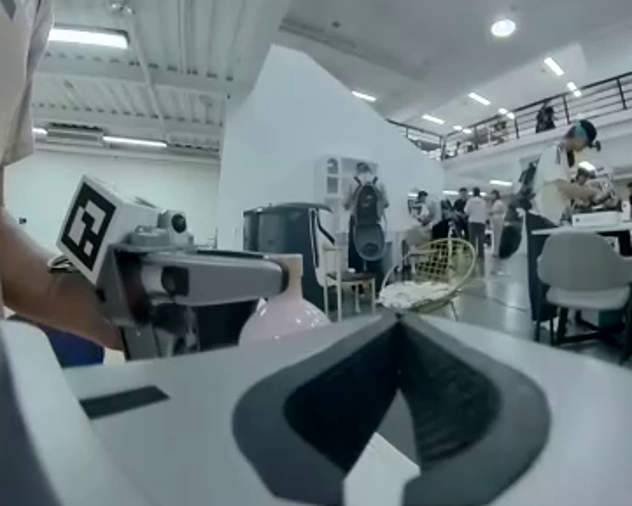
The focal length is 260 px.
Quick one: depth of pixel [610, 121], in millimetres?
2322mm

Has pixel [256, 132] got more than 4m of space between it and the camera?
no

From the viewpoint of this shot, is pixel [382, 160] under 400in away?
yes

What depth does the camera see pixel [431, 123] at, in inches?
272.3in

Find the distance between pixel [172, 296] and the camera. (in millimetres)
202mm

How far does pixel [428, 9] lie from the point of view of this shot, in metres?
3.609m

